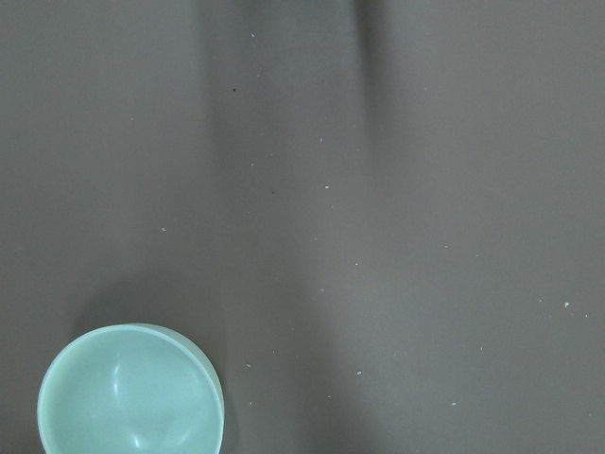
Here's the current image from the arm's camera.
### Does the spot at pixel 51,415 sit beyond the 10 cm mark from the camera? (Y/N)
Y

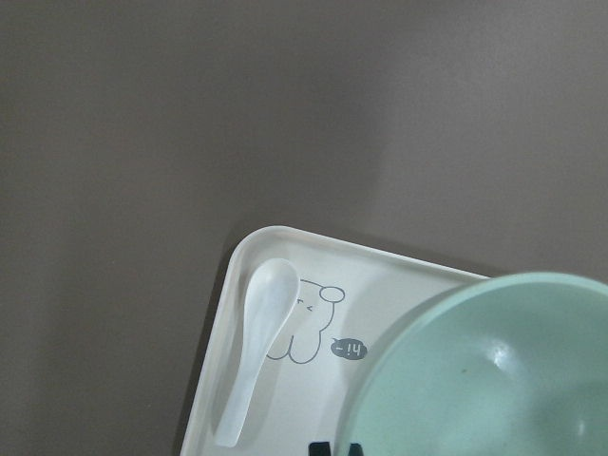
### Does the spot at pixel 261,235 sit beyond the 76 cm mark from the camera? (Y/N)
N

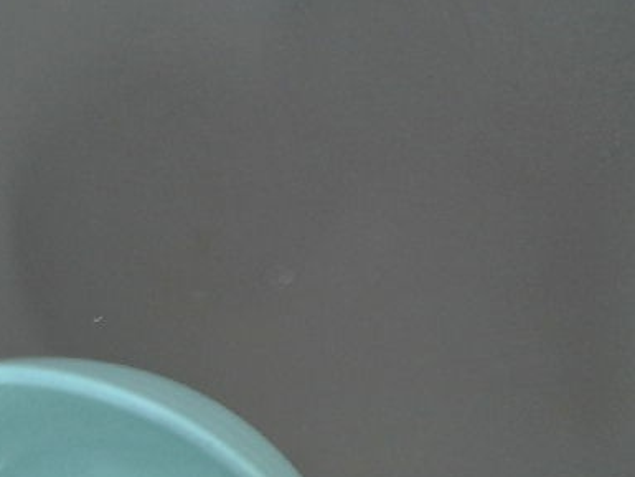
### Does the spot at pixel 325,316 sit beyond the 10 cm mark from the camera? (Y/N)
Y

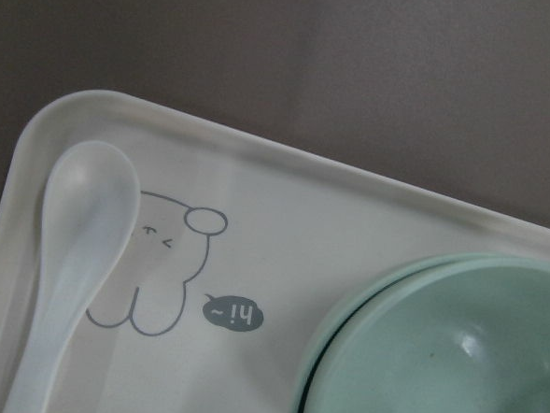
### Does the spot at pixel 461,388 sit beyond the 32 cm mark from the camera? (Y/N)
N

